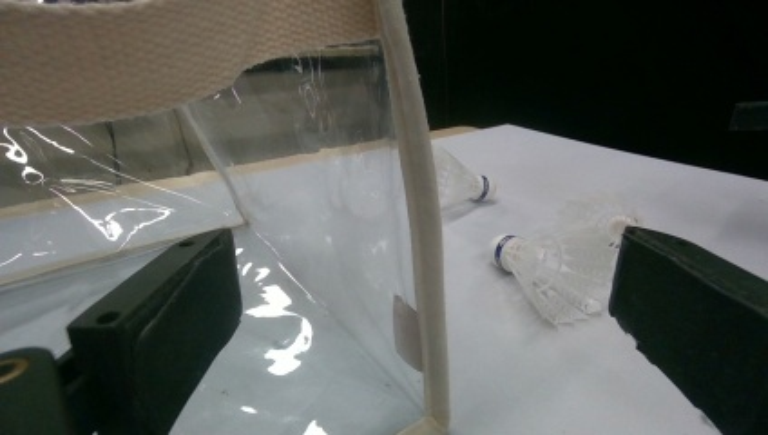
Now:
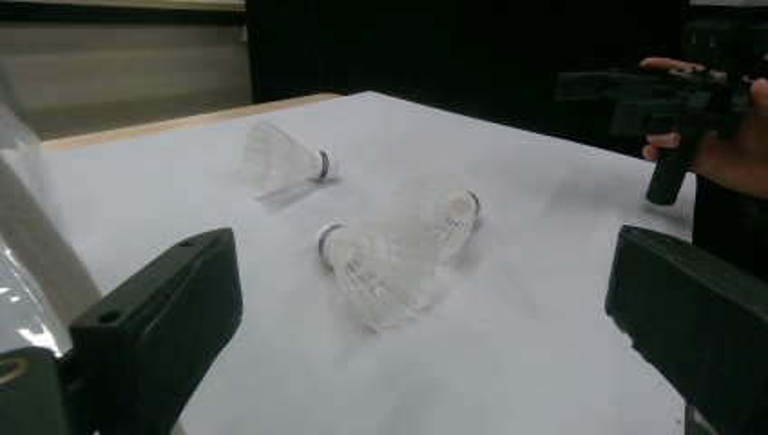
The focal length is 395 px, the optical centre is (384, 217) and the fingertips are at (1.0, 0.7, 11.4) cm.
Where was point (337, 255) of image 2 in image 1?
[517, 259]
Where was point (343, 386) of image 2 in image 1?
[532, 362]
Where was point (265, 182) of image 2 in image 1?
[441, 198]
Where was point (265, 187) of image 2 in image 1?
[441, 202]
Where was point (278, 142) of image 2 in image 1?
[452, 166]
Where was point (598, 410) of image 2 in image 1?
out of view
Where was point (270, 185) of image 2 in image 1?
[444, 201]
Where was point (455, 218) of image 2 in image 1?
[616, 238]
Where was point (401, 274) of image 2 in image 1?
[572, 281]
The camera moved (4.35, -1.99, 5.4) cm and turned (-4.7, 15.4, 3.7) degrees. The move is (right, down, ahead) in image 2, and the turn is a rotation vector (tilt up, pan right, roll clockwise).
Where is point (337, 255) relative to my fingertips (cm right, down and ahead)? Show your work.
Same point in image 1: (517, 259)
Lens distortion: small
Corrected for the turn = (517, 259) rotated by (4.7, -15.4, -3.7) degrees = (407, 220)
Parallax in x = 407 - 337 = 70 px
Pixels from centre = 407 - 384 = 23 px
Depth = (focal length × move right - pixels from centre × move ahead) / parallax = (395 × 4.35 - 23 × 5.4) / 70 = (1718.25 - 124.2) / 70 = 1594.05 / 70 = 22.8 cm
Right of the camera = (x - centre x) × depth / focal length = (337 - 384) × 22.8 / 395 = -2.7 cm
Down from the camera = (y - centre y) × depth / focal length = (255 - 217) × 22.8 / 395 = 2.2 cm
Offset = (right, down, depth) - fingertips = (-2.7, 2.2, 22.8) - (1.0, 0.7, 11.4) = (-3.7, 1.5, 11.4) cm
Between the fingers? no
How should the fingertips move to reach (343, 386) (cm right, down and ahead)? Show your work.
Same point in image 1: (532, 362)
Lens distortion: small
Corrected for the turn = (532, 362) rotated by (4.7, -15.4, -3.7) degrees = (425, 313)
Parallax in x = 425 - 343 = 82 px
Pixels from centre = 425 - 384 = 41 px
Depth = (focal length × move right - pixels from centre × move ahead) / parallax = (395 × 4.35 - 41 × 5.4) / 82 = (1718.25 - 221.4) / 82 = 1496.85 / 82 = 18.3 cm
Right of the camera = (x - centre x) × depth / focal length = (343 - 384) × 18.3 / 395 = -1.9 cm
Down from the camera = (y - centre y) × depth / focal length = (386 - 217) × 18.3 / 395 = 7.8 cm
Offset = (right, down, depth) - fingertips = (-1.9, 7.8, 18.3) - (1.0, 0.7, 11.4) = (-2.9, 7.1, 6.9) cm
Between the fingers? no
